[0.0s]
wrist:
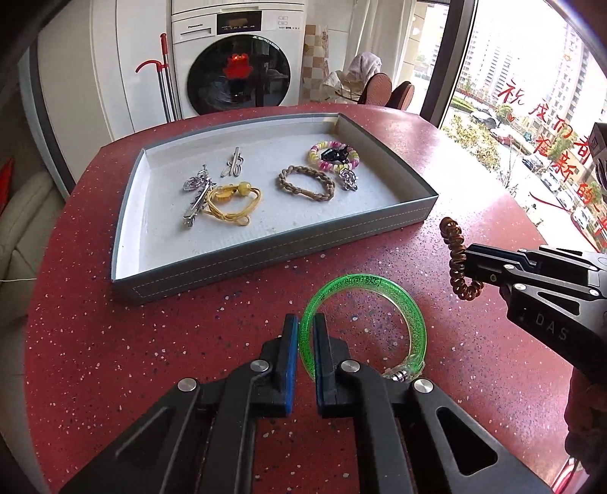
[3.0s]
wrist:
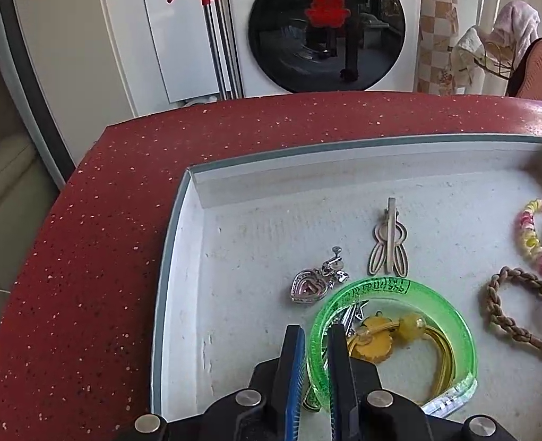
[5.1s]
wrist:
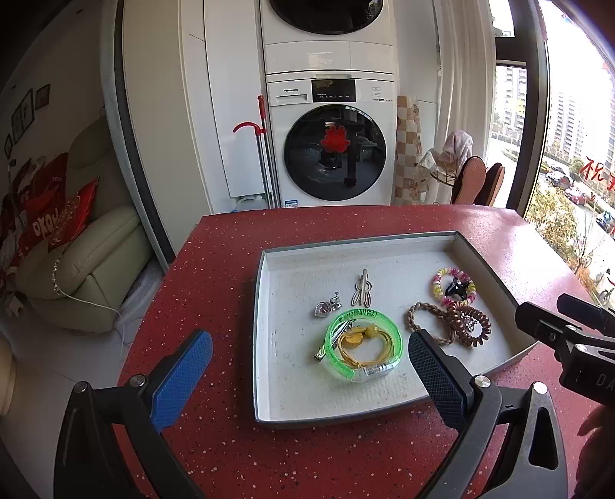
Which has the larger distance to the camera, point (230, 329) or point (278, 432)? point (230, 329)
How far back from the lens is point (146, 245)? 38.2 inches
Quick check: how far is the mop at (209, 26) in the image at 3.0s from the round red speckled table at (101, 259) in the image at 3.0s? 28.8 inches
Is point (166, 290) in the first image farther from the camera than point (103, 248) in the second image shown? nope
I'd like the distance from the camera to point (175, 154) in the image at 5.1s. 28.6 inches
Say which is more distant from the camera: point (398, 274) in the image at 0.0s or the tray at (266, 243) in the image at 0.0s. point (398, 274) in the image at 0.0s
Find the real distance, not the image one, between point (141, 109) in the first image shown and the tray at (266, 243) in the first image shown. 47.1 inches
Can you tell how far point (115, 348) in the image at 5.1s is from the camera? 30.6 inches
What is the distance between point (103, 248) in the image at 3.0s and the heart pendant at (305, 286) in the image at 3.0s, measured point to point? 6.2 inches
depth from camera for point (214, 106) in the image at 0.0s 35.6 inches
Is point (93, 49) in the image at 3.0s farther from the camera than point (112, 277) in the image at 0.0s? yep
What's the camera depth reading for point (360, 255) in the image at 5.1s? 12.5 inches
